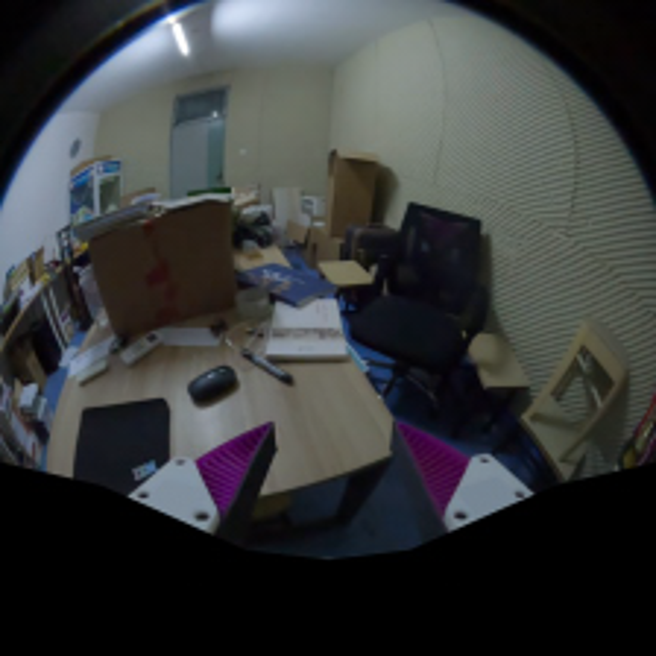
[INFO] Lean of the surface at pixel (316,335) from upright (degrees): 89°
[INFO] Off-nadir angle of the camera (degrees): 54°
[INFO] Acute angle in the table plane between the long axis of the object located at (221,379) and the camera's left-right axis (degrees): 38°
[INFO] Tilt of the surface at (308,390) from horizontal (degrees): 0°
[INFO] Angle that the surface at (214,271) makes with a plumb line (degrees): 1°
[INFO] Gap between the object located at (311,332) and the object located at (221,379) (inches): 3.4 inches
